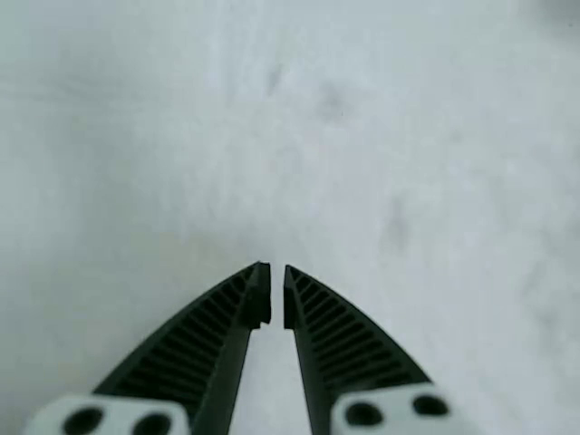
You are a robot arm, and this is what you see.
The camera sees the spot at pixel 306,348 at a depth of 9.7 cm.
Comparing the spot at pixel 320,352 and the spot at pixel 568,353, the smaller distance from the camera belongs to the spot at pixel 320,352.
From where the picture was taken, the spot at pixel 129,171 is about 16.9 cm away.
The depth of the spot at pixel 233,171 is 16.4 cm.
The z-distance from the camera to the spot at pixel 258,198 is 16.1 cm.
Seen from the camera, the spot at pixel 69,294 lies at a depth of 16.1 cm.
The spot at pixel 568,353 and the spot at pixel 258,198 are 12.1 cm apart.
